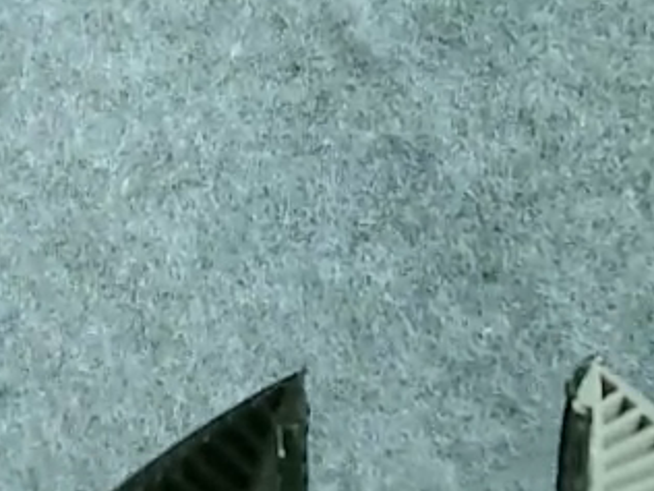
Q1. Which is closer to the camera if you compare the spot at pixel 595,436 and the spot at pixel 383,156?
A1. spot at pixel 595,436

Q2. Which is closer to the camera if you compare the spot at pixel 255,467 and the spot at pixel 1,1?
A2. spot at pixel 255,467

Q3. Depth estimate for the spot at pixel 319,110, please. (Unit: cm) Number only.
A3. 19.5

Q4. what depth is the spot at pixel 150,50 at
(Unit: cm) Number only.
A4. 21.2

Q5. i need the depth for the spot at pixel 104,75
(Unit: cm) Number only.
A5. 21.4

